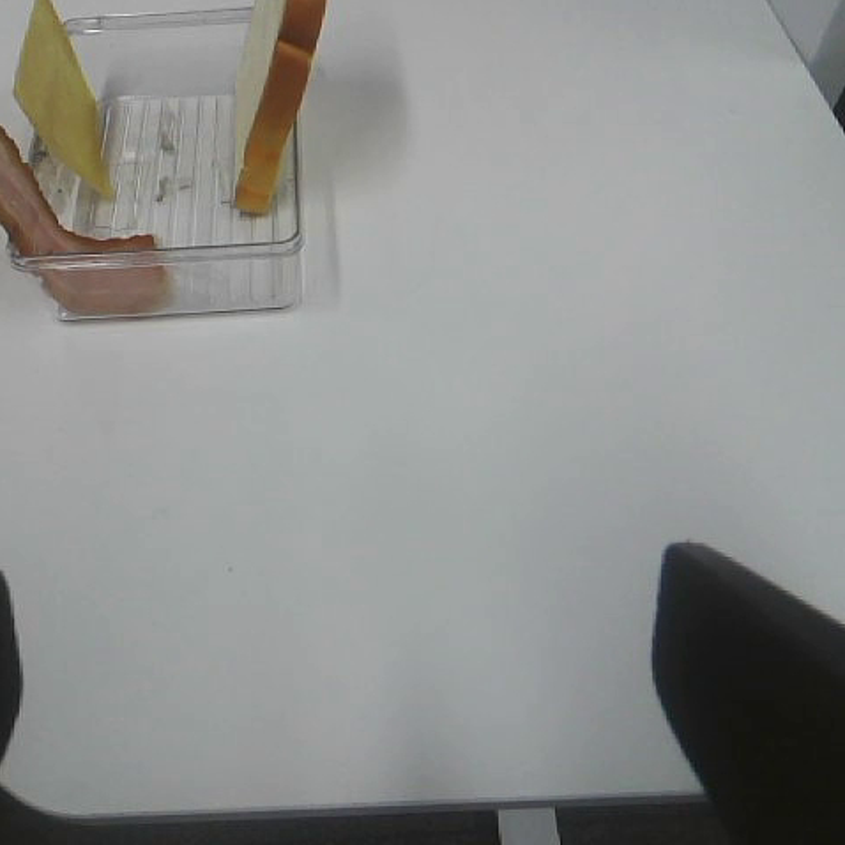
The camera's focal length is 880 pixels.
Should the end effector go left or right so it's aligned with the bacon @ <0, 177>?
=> The bacon @ <0, 177>? left.
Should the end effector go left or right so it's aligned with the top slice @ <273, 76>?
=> The top slice @ <273, 76>? left.
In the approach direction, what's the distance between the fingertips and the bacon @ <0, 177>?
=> The bacon @ <0, 177> is 29.7 cm ahead.
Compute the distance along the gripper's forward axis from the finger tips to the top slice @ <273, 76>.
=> 32.8 cm forward.
